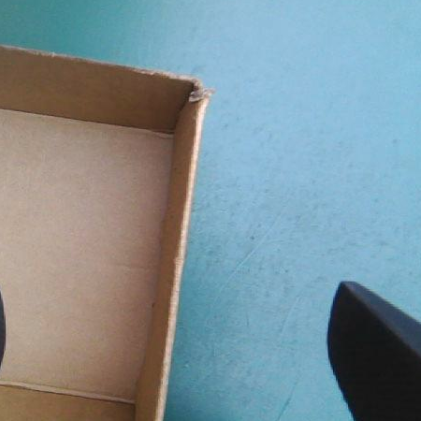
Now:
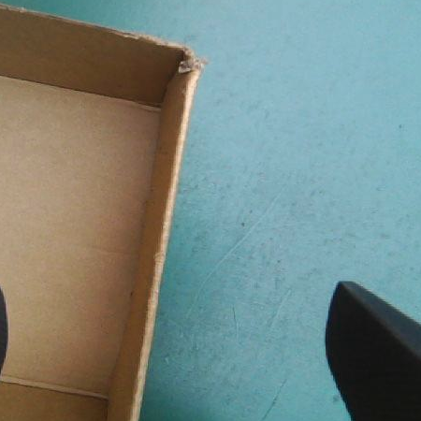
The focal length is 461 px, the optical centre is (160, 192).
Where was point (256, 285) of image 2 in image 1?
[267, 294]
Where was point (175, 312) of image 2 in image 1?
[193, 321]
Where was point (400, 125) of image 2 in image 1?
[395, 141]
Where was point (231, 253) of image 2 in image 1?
[243, 264]
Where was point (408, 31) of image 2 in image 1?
[398, 53]
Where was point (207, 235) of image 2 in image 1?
[220, 249]
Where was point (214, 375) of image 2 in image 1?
[232, 378]
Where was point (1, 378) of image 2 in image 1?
[36, 387]
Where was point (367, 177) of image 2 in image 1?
[366, 190]
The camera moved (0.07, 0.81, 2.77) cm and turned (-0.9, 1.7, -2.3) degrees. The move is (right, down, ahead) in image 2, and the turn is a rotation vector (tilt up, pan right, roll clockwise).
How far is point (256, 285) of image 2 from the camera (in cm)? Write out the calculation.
Same point in image 1: (267, 294)
Lens distortion: small
With the camera's turn undone = (267, 294) rotated by (0.9, -1.7, 2.3) degrees = (248, 290)
Disparity in x = 248 - 256 = -8 px, too small to triangulate
Depth by eye: about 28.0 cm
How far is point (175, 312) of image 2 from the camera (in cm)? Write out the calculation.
Same point in image 1: (193, 321)
Lens distortion: small
With the camera's turn undone = (193, 321) rotated by (0.9, -1.7, 2.3) degrees = (174, 314)
Disparity in y = 314 - 312 = 2 px, too small to triangulate
Depth by eye: about 27.6 cm
